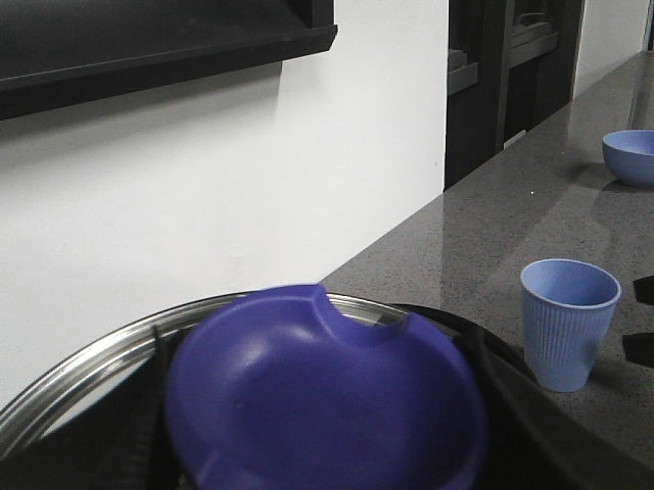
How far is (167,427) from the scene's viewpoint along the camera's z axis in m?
0.08

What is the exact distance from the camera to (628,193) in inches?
33.36

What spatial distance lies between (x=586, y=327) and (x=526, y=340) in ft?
0.21

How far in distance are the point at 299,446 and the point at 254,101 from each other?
47.1cm

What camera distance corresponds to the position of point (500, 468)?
77 mm

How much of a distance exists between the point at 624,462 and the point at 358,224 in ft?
2.19

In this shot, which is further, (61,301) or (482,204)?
(482,204)

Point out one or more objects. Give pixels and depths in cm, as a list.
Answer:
- blurred purple lid knob (322, 397): 8.6 cm

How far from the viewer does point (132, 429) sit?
68mm

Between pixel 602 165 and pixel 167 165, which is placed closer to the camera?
pixel 167 165

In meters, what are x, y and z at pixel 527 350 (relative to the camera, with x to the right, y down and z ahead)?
(0.191, 0.121, 0.484)

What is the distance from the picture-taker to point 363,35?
62.7cm

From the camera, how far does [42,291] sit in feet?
1.29

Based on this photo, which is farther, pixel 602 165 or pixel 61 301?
pixel 602 165

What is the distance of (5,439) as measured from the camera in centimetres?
23.0

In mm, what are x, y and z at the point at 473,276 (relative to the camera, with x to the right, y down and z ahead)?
(192, 68, 664)

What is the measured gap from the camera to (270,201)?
1.871ft

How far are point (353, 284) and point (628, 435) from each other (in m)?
0.34
